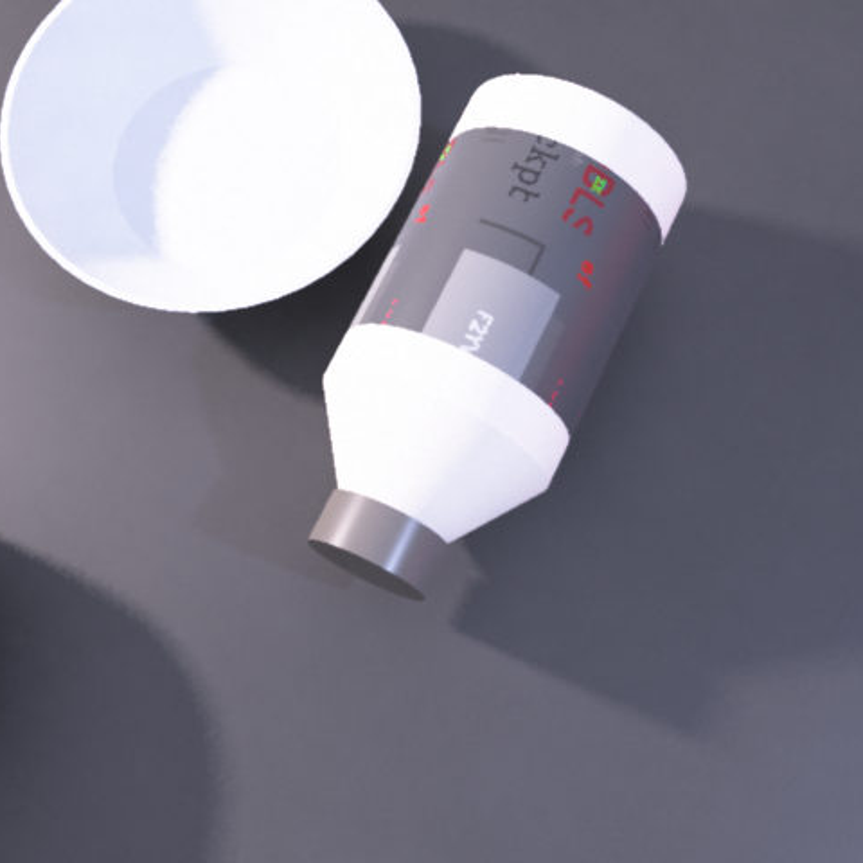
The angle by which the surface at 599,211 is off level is 30 deg.
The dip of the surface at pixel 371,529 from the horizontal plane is 3 deg.
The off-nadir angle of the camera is 17 deg.
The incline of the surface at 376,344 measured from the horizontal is 36 deg.
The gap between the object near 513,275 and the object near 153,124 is 0.6 cm.
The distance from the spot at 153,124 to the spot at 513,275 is 13.1 cm.
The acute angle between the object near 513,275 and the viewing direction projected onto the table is 30 deg.
